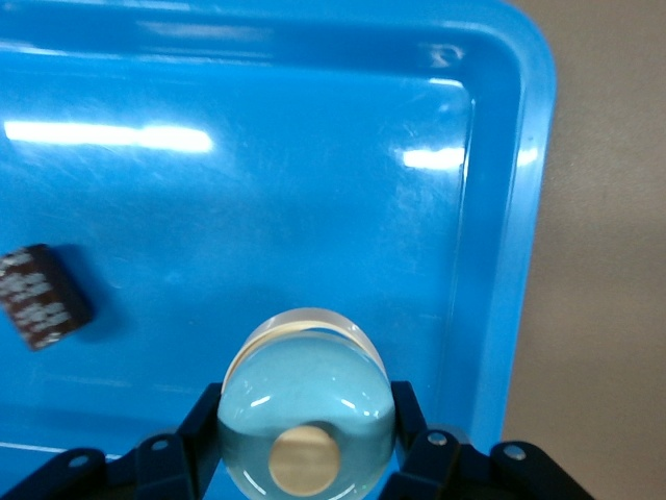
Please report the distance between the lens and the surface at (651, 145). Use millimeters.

~189 millimeters

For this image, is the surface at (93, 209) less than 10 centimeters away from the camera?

no

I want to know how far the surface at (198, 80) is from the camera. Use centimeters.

~19.4 centimeters

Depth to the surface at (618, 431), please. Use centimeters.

~21.3 centimeters

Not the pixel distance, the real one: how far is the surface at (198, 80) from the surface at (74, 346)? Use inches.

~6.2 inches

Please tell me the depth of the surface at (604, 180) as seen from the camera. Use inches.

~7.6 inches

